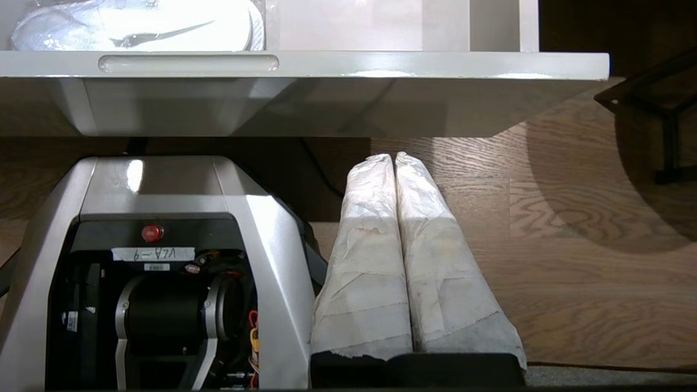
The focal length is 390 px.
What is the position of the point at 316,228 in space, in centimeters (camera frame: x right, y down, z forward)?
(-6.7, 6.9, 83.7)

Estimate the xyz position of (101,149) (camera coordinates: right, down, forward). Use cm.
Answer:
(-54.7, -10.3, 86.9)

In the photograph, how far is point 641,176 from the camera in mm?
814

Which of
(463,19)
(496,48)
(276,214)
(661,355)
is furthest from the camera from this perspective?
(661,355)

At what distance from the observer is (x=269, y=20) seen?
1.512ft

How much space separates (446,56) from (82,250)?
62.5 cm

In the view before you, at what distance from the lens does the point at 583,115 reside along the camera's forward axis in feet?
2.695

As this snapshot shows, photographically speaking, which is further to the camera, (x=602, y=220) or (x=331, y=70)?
(x=602, y=220)

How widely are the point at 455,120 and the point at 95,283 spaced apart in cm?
62.3

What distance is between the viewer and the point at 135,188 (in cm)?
60.8

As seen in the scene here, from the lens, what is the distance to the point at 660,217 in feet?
2.663

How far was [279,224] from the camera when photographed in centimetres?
60.2

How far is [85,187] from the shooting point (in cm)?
61.2

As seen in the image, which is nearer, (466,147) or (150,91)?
(150,91)

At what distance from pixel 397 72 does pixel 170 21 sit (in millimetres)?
307

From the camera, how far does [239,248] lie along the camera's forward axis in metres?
0.603

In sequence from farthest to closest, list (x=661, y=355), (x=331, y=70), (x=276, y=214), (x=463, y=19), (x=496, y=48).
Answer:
1. (x=661, y=355)
2. (x=276, y=214)
3. (x=463, y=19)
4. (x=496, y=48)
5. (x=331, y=70)

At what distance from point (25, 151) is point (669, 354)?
146.7cm

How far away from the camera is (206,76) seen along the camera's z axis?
0.850 feet

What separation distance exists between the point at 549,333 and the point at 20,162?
121.0 centimetres

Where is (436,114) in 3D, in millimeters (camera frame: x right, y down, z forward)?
(80, -75, 351)

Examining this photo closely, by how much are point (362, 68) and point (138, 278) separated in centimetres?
60.6

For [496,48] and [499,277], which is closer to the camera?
[496,48]
